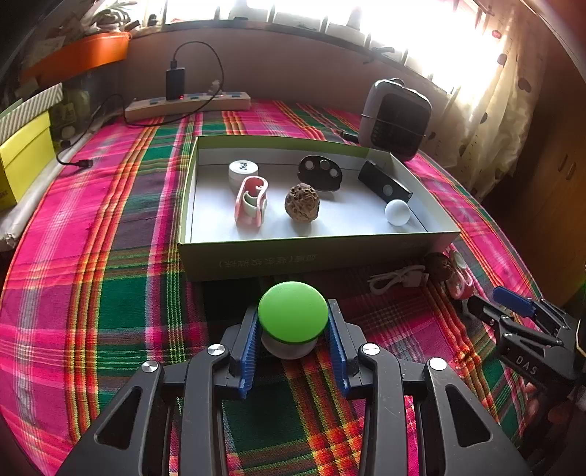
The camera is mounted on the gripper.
closest to cam between the white ball at (396,211) and the green-rimmed box at (311,255)?
green-rimmed box
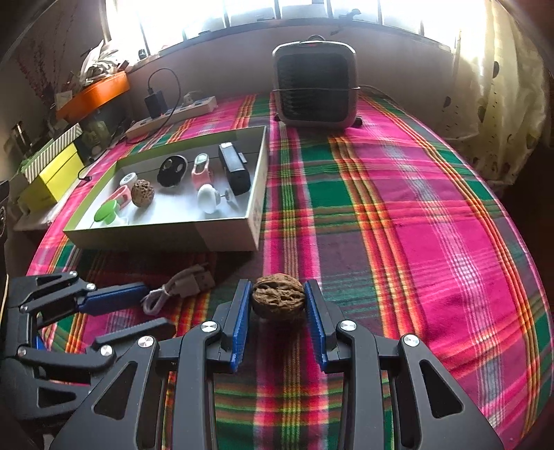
closest to cam between the spot at (183,278) and the grey fan heater at (314,89)?
spot at (183,278)
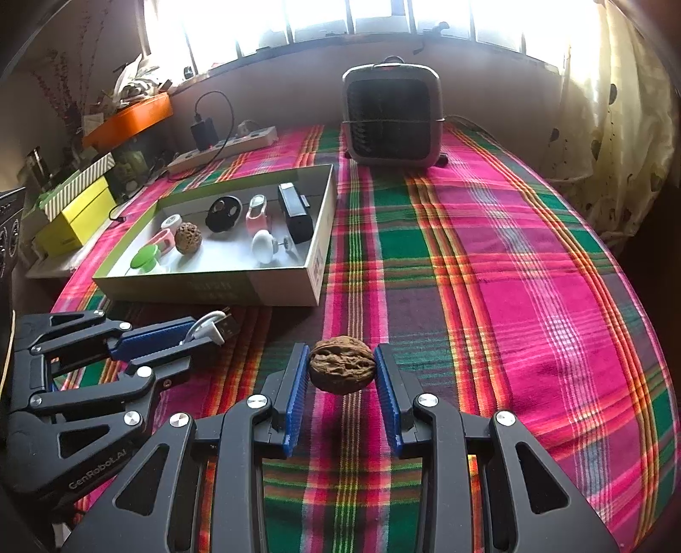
closest to cam between the table at (468,255) and the walnut at (341,369)?
walnut
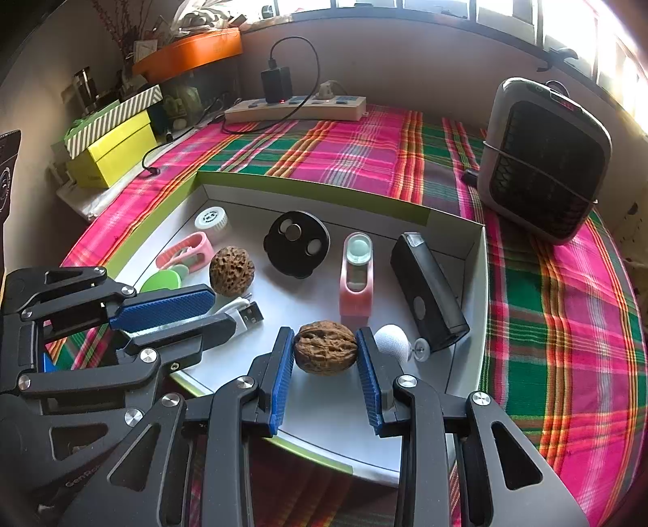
closest to cam between the white ribbed cap at (211,219) and the pale button at (359,249)?
pale button
